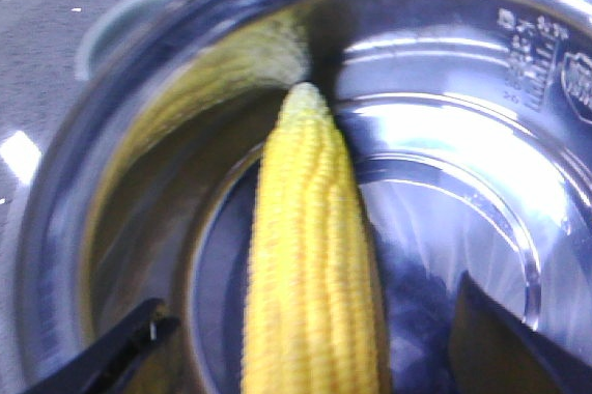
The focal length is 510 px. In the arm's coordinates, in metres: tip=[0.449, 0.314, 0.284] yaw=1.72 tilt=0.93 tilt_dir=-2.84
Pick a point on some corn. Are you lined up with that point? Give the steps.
Corn: pixel (312, 309)
Going straight down, the gripper lands at: (358, 389)
Gap right in the image ~ -0.014 m
Gap up in the image ~ 0.027 m
Image right, in the arm's axes = (cos(yaw), sin(yaw)) = (cos(1.72), sin(1.72)) = (-0.149, 0.989)
Image up, in the arm's axes = (-sin(yaw), cos(yaw)) = (-0.989, -0.149)
Move = gap right * image right + gap up * image up = -0.014 * (-0.149, 0.989) + 0.027 * (-0.989, -0.149) = (-0.025, -0.018) m
Target = tip + move = (0.449, 0.314) + (-0.025, -0.018) = (0.424, 0.296) m
Length of the move = sqrt((-0.025)**2 + (-0.018)**2) = 0.031 m
Lined up (within 0.02 m)? 0.031 >= 0.02, so no
